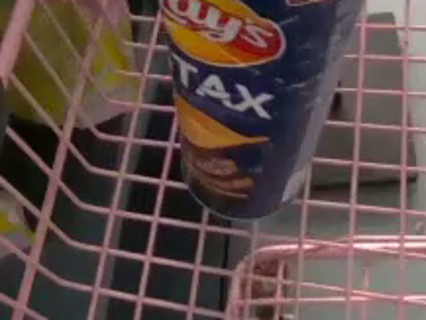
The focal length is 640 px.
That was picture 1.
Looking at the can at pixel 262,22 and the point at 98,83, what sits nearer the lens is the can at pixel 262,22.
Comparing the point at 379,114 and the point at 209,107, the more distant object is the point at 379,114.
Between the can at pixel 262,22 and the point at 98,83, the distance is 257 millimeters.
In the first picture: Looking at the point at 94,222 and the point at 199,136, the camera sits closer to the point at 199,136.
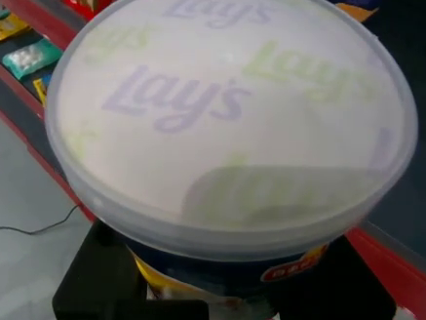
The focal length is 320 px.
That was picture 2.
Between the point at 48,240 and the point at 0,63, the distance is 659 millimeters.
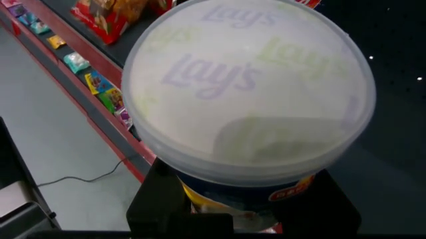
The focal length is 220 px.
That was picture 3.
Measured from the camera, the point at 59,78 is 1443 millimeters away.
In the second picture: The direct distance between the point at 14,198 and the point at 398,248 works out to 1373 millimeters.
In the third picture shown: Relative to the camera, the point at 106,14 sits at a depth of 418 millimeters.
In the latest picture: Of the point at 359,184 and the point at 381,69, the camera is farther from the point at 381,69.
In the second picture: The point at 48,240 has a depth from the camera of 1179 millimeters.
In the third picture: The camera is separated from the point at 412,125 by 332 millimeters.
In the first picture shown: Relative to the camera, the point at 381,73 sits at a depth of 1067 millimeters.
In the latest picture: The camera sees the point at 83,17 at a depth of 467 millimeters.
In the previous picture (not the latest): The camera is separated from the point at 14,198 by 1251 millimeters.
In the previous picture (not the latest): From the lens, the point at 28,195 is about 1258 millimeters away.
